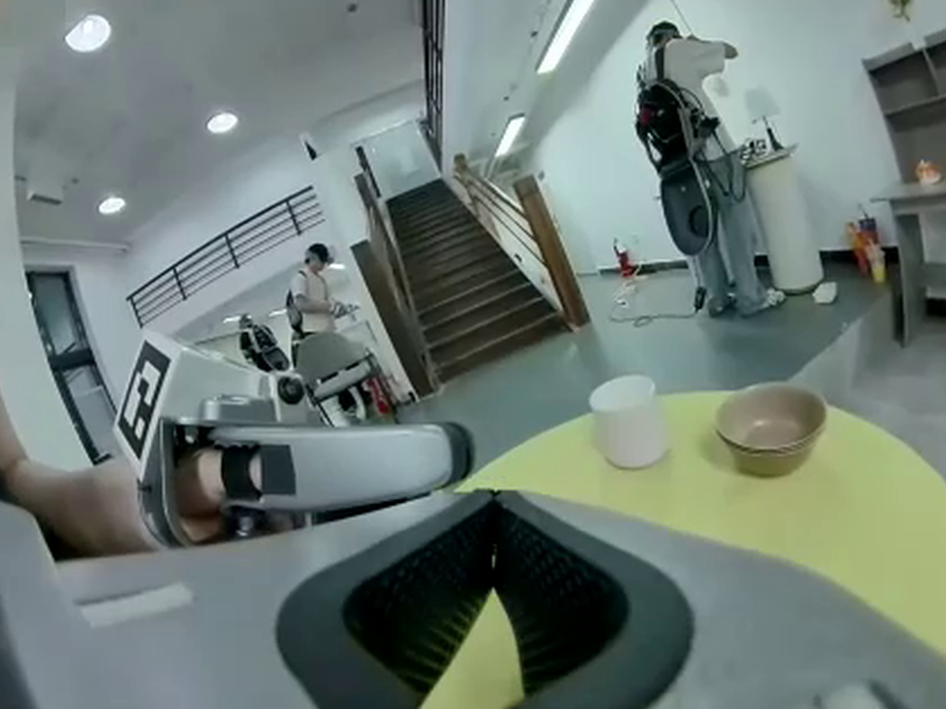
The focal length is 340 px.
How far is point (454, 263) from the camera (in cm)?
389.7
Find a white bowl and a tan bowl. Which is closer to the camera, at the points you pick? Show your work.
White bowl: at (628, 421), depth ≈ 36.7 cm
Tan bowl: at (771, 425), depth ≈ 32.2 cm
Depths: 32.2 < 36.7
Closer to the camera: tan bowl
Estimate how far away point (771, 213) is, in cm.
143.8
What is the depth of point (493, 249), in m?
3.925
